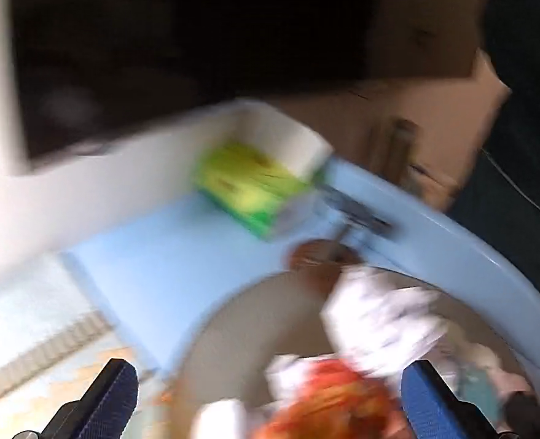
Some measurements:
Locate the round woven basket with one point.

column 207, row 336

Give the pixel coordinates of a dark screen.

column 207, row 5

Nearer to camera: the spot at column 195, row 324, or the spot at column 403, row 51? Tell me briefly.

That's the spot at column 195, row 324.

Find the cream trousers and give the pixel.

This photo doesn't show any cream trousers.

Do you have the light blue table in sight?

yep

